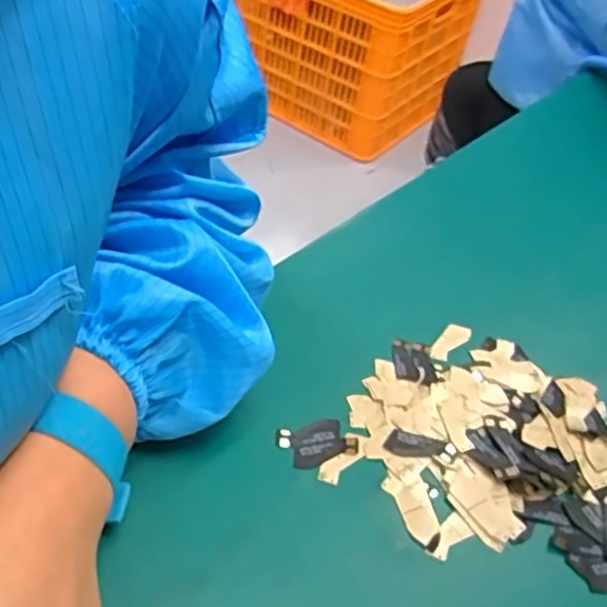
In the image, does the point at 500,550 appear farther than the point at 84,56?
Yes

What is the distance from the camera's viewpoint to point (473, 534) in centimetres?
34.6

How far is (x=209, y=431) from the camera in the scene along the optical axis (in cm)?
36.5

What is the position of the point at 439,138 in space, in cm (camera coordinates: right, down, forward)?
(20.4, -25.2, 110.6)

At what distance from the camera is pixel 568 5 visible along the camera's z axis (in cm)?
84.8

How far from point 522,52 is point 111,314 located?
0.79 meters

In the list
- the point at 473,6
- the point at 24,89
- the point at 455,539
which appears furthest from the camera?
the point at 473,6

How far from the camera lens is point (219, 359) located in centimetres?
32.8

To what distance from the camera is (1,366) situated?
21.5 centimetres

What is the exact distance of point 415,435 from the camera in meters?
0.38

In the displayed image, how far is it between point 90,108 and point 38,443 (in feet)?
0.41

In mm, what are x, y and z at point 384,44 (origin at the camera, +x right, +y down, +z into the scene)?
(180, -600, 1668)

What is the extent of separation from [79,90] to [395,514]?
9.68 inches

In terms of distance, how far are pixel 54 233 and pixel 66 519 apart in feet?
0.35

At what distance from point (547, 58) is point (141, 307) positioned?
749mm

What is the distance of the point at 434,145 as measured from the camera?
112.0 cm

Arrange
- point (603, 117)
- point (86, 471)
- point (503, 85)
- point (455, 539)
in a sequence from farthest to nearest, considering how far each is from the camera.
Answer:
point (503, 85) > point (603, 117) > point (455, 539) > point (86, 471)

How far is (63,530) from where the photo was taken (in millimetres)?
243

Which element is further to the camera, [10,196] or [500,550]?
[500,550]

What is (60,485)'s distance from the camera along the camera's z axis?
251 mm

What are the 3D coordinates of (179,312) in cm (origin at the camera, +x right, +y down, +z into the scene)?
(-5.6, 0.4, 30.8)

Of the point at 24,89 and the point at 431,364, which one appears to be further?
the point at 431,364
